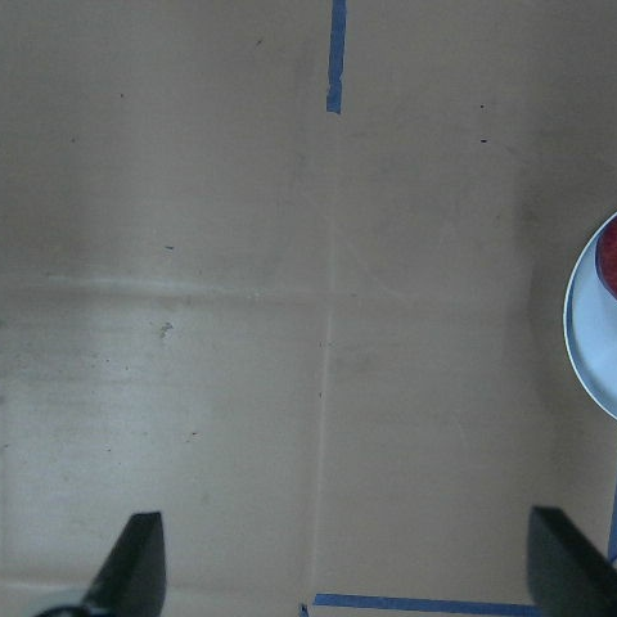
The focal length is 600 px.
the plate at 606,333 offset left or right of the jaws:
0.208 m to the right.
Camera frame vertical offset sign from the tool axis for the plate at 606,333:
Up.
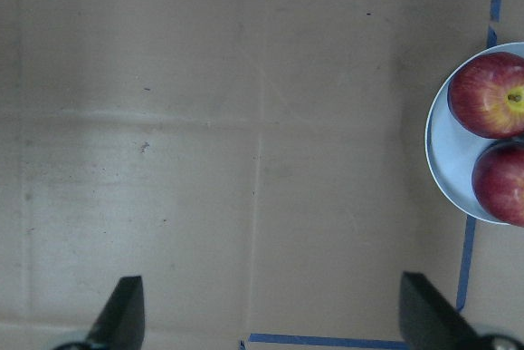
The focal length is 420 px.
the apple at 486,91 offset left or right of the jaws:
0.201 m to the right.
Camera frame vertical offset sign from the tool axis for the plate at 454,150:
Up.
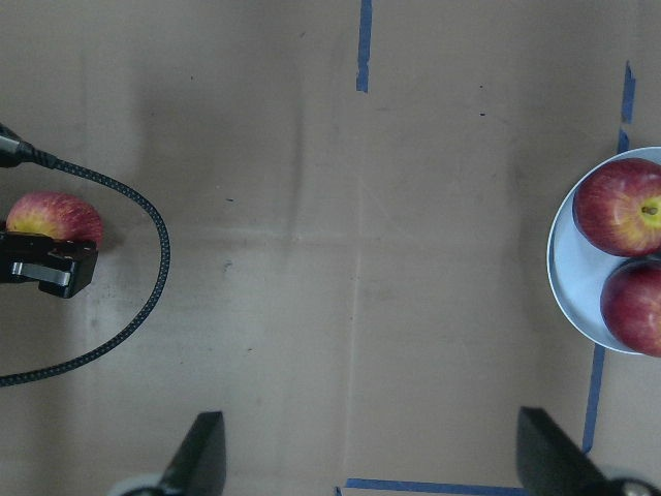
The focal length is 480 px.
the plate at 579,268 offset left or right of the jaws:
0.207 m to the right.
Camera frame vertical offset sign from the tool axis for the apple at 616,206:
Up.
